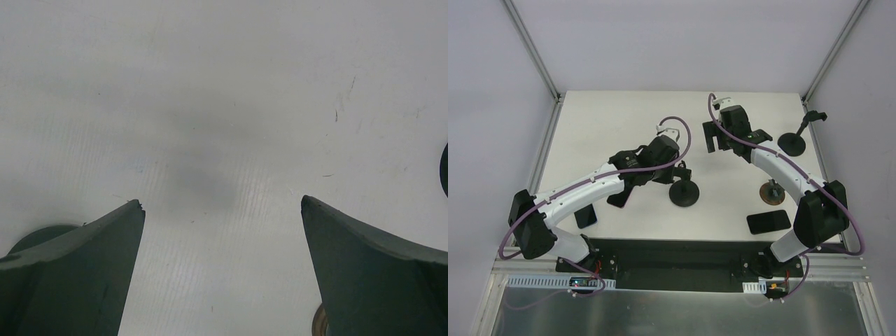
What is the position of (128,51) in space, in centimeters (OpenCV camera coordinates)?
(-10.1, -12.6, 28.5)

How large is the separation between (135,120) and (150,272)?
6.45 inches

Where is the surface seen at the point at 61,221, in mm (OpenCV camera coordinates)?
(-173, 53, 286)

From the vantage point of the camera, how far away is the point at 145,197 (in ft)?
0.960

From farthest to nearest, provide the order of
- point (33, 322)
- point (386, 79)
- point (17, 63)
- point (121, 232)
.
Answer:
point (386, 79) > point (17, 63) > point (121, 232) > point (33, 322)

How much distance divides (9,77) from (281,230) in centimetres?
32.7

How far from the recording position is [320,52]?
0.303 metres

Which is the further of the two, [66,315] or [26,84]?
[26,84]

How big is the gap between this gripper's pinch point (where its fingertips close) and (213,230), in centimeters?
15.9

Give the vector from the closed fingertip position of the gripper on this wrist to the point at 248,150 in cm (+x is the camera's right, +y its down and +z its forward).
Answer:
(2.7, -4.1, 15.1)

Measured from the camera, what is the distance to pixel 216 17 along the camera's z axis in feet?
0.956

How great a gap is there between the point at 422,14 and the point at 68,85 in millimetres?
402

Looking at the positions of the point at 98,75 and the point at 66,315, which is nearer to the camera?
the point at 66,315

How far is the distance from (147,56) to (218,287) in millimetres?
262

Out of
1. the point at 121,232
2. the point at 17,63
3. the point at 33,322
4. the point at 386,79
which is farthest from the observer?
the point at 386,79

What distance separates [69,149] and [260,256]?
0.774 ft

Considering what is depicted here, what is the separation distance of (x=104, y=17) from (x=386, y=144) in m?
0.340

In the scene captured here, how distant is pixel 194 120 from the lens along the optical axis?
11.57 inches

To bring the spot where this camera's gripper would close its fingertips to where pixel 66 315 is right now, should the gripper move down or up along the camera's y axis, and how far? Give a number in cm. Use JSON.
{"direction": "down", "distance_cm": 2.4}

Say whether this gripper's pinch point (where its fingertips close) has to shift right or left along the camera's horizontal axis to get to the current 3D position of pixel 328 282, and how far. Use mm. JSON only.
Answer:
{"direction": "right", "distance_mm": 45}

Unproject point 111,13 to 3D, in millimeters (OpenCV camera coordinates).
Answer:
(-118, -165, 281)

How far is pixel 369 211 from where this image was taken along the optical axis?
316 mm

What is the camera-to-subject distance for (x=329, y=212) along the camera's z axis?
0.377 ft

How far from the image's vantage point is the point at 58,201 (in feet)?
0.933

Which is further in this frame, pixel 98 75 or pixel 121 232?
pixel 98 75

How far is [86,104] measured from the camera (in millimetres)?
283

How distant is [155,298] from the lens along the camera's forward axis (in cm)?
29.8
